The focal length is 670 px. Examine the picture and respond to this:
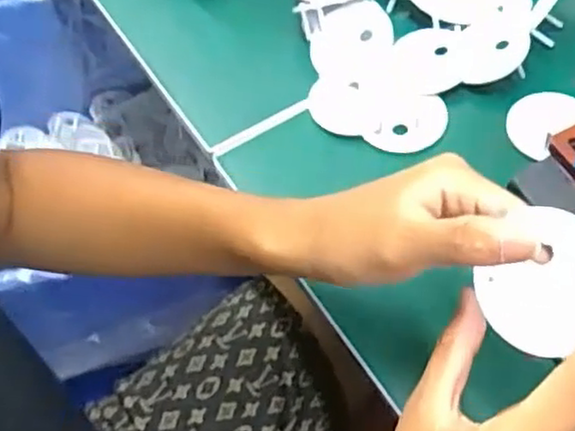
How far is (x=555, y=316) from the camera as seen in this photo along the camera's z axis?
0.919ft

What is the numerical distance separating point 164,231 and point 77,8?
1.910ft

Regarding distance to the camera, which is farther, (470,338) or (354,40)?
(354,40)

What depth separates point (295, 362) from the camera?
21.22 inches

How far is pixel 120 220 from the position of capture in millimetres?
397

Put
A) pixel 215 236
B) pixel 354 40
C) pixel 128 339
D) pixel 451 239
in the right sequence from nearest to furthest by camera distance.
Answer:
pixel 451 239 → pixel 215 236 → pixel 354 40 → pixel 128 339

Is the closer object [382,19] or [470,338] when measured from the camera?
[470,338]

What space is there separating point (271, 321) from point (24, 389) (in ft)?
0.713

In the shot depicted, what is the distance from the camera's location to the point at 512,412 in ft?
0.806

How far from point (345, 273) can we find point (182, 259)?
4.45 inches

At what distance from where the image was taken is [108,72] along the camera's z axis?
0.945 meters

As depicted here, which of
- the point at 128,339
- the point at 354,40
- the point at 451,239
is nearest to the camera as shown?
the point at 451,239

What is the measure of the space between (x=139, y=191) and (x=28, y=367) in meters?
0.103

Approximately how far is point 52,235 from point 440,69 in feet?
0.915

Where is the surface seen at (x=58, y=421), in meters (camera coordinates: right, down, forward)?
(-0.112, 0.102, 0.370)

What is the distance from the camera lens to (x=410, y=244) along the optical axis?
273 millimetres

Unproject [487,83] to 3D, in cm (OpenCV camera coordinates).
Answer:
(14.5, -9.5, 46.6)

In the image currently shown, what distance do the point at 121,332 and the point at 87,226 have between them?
0.338m

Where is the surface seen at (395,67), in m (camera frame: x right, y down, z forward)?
(0.080, -0.109, 0.483)

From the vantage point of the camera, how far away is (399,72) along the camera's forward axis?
48.2cm

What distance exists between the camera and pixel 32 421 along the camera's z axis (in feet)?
1.195

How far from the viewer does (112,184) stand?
402 mm
